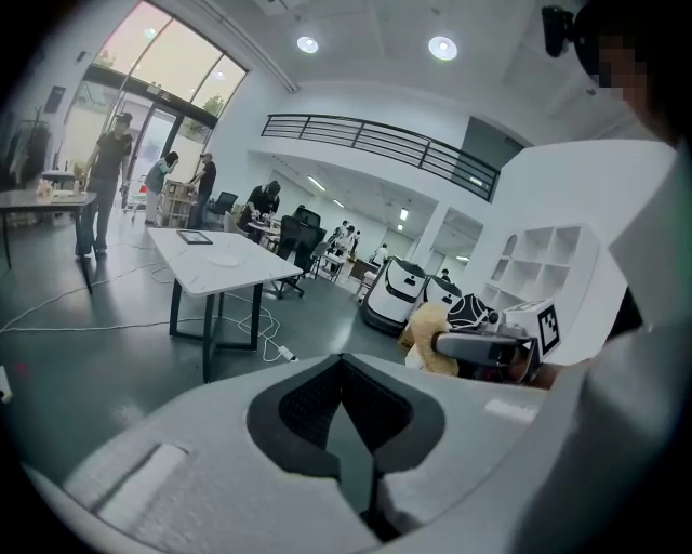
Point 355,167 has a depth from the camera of 310.3 centimeters.
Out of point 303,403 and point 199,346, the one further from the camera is point 199,346.
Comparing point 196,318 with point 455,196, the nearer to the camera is point 196,318.
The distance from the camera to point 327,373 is 8.8 centimeters.
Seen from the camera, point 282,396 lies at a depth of 5.5 centimeters.
